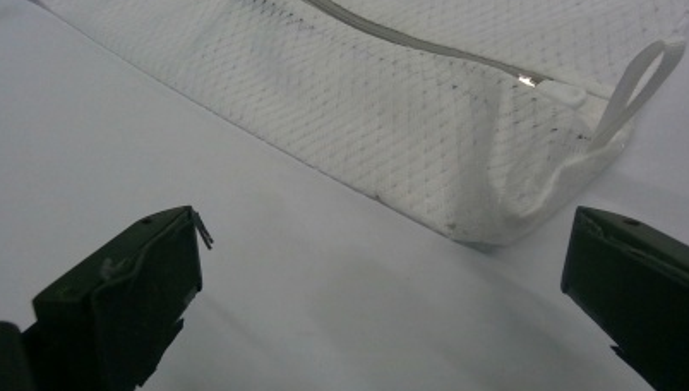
Work out how much farther point (237,11) lies from the camera than point (280,256) does. In centimetres, please. Approximately 7.5 centimetres
From where this photo was taken, how far away is point (95,100) (centimetres)? Approximately 20.9 centimetres
Looking at this photo, is point (45,14) or point (417,381) farther from where the picture was taken? Point (45,14)
Please estimate how far point (237,11) lies from point (191,381). In centimetres, please. Approximately 20.1 centimetres
Estimate depth: point (191,381). In centimetres, please. Approximately 13.0 centimetres
